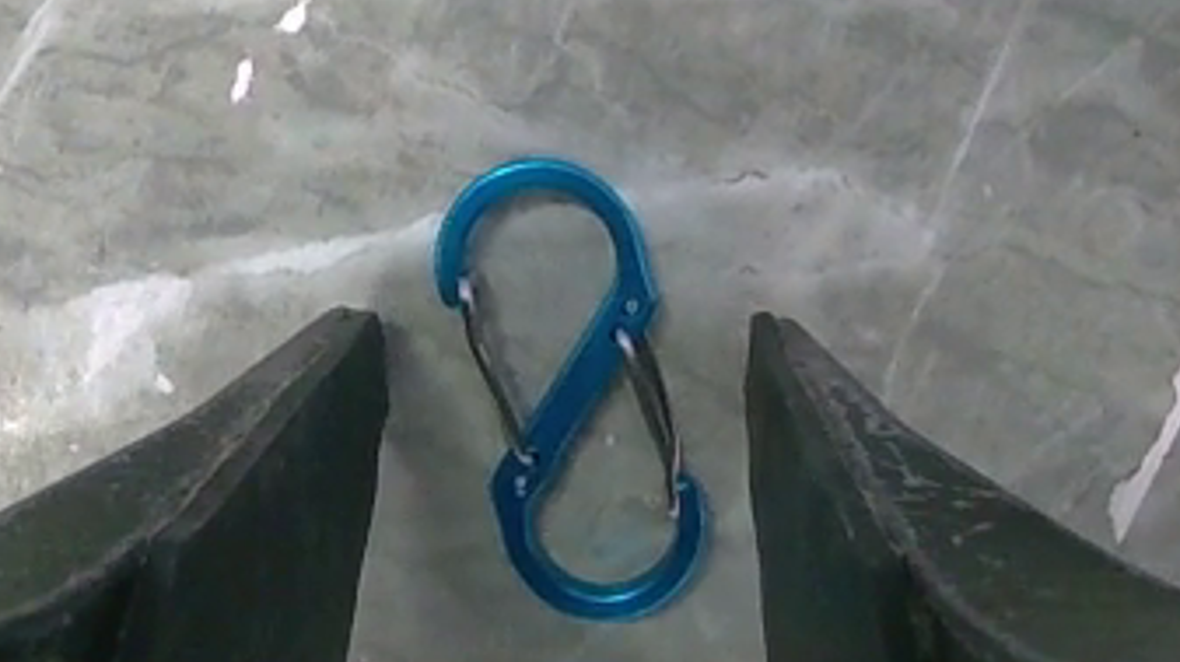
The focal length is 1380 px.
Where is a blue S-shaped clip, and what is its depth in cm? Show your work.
Location: (611, 348)
Edge pixels: (515, 161), (631, 619)
Size in pixels = √((631 − 515)² + (619 − 161)²) = 472 px
Real size ≈ 5.3 cm
Depth = focal length × real size / size in pixels = 1380 × 5.3 / 472 = 15.5 cm
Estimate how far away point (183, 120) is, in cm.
15.1
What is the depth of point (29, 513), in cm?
9.1
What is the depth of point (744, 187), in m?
0.15
